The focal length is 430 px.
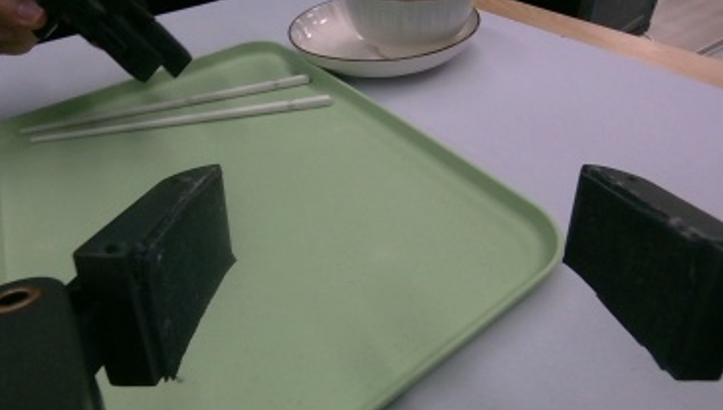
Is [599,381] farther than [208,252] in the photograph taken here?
Yes

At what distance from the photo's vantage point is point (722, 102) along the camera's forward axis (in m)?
0.318

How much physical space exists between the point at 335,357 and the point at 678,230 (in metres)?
0.151

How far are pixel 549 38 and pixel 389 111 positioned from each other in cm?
22.6

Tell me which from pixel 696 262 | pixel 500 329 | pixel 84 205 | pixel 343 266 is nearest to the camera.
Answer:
pixel 696 262

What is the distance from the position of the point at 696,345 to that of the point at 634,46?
1.528 ft

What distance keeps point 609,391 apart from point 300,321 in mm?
136

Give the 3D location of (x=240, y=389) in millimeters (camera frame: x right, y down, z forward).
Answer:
(-51, 79, 186)

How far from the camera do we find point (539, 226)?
9.06 inches

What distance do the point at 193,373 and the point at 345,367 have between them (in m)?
0.068

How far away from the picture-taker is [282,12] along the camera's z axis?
1.832 ft

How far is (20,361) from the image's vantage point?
0.053 m

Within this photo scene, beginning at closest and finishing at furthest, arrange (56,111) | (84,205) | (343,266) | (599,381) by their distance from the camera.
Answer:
(599,381) < (343,266) < (84,205) < (56,111)

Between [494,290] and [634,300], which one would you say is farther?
[494,290]

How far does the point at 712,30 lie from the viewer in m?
1.984

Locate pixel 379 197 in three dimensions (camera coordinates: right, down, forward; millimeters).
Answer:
(11, -5, 268)

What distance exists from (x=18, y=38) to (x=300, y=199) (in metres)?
0.228

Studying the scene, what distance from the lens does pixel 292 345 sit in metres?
0.198

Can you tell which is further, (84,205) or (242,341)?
(84,205)

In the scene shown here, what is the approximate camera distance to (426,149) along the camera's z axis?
0.293 m

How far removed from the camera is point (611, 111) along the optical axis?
1.059 feet

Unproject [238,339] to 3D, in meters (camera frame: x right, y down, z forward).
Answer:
(-0.057, 0.063, 0.204)

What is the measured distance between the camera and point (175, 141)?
0.339 metres
